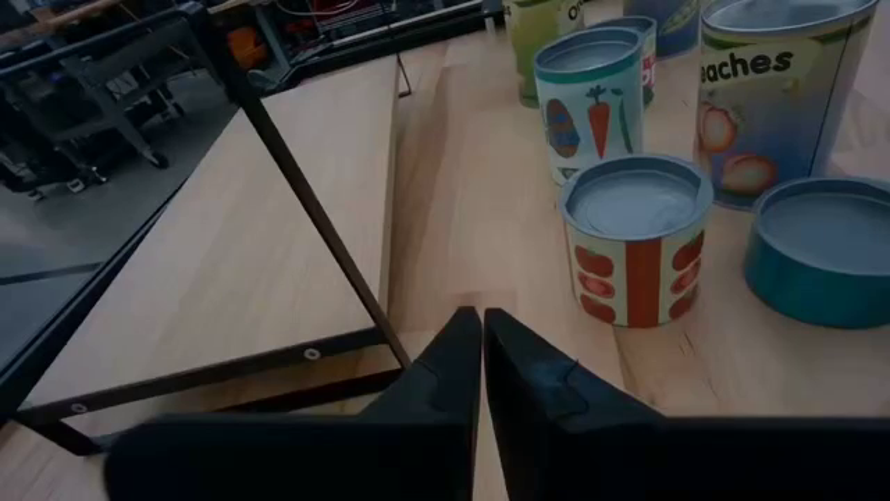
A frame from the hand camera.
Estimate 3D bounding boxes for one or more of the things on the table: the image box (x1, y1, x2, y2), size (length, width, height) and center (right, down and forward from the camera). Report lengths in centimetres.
- tomato can: [560, 156, 713, 328]; [6.3, 6.2, 5.9]; [9.3, -0.4, 22.0] cm

